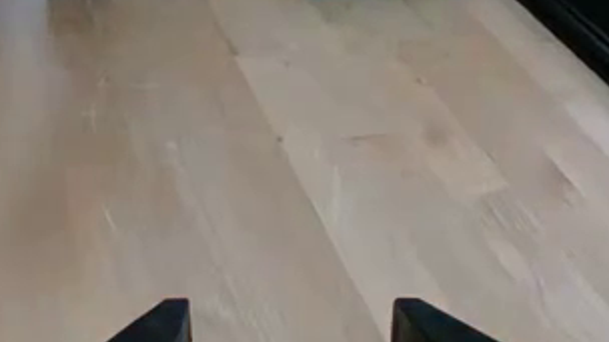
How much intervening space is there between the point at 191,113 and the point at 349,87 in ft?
0.409

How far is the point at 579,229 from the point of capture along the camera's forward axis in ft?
1.399

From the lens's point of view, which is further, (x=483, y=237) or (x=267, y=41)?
(x=267, y=41)

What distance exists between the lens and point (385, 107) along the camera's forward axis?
18.73 inches

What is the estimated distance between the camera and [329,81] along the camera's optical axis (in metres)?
0.484

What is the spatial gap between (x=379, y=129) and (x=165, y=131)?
0.147 metres

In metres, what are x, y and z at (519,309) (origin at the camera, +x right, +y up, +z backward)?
(0.117, -0.077, -0.367)

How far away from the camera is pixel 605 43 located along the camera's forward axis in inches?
22.60

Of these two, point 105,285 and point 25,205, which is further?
point 25,205

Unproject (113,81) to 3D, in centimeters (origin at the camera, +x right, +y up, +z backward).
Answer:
(-13.1, 6.1, -43.1)

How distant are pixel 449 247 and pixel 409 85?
0.158m

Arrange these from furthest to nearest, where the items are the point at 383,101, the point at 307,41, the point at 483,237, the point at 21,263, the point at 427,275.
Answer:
the point at 307,41
the point at 383,101
the point at 483,237
the point at 427,275
the point at 21,263

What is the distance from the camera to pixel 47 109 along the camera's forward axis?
1.305ft

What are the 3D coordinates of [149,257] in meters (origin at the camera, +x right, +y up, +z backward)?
(-0.083, -0.046, -0.335)

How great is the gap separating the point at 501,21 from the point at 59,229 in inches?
17.31

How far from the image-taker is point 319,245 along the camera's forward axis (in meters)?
0.368

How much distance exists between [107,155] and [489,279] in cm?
23.5

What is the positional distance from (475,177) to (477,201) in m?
0.023

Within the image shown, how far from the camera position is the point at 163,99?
1.407 feet

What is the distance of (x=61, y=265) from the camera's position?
0.318 metres

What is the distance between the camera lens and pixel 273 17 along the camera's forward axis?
0.532m

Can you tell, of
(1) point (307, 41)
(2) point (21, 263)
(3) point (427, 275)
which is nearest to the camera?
(2) point (21, 263)

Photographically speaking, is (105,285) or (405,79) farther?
(405,79)
